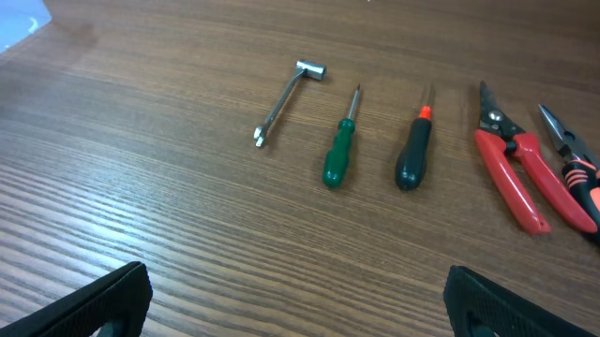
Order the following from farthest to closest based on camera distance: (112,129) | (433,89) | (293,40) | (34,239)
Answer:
1. (293,40)
2. (433,89)
3. (112,129)
4. (34,239)

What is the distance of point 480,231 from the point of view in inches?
8.78

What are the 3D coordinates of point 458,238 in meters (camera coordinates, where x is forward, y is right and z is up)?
(0.220, 0.117, -0.052)

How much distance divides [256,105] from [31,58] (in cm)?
28.4

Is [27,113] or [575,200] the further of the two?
[27,113]

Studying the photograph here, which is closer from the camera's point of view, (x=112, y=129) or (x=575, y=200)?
(x=575, y=200)

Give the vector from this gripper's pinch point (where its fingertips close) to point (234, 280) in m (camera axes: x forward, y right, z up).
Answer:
(0.106, -0.041, -0.040)

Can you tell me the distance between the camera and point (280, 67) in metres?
0.344

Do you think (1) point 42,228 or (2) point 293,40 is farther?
(2) point 293,40

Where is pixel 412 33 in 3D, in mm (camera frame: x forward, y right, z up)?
(393, 150, 175)

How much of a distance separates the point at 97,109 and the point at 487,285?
0.346m

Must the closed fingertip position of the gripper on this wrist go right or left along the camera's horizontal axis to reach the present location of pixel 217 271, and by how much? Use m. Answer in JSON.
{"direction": "left", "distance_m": 0.054}

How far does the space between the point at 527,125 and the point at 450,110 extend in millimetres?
72

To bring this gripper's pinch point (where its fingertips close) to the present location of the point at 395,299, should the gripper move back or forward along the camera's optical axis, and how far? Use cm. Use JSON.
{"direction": "forward", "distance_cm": 9.9}

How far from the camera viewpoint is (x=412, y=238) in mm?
219

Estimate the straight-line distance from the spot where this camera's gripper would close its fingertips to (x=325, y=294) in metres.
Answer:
0.113

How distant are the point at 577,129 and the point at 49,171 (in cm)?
47.9

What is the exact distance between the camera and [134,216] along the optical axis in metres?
0.229

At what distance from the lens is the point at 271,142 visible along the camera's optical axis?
275 mm

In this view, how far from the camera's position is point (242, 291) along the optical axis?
0.196 m

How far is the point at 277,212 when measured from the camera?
232mm

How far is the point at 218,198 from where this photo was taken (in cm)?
23.8

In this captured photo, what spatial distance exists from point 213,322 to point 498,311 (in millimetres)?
163

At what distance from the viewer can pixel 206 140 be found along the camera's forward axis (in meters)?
0.276

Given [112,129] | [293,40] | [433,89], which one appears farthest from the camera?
[293,40]

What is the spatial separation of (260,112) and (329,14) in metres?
0.217

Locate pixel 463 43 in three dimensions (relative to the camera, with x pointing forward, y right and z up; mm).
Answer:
(380, 209, 156)
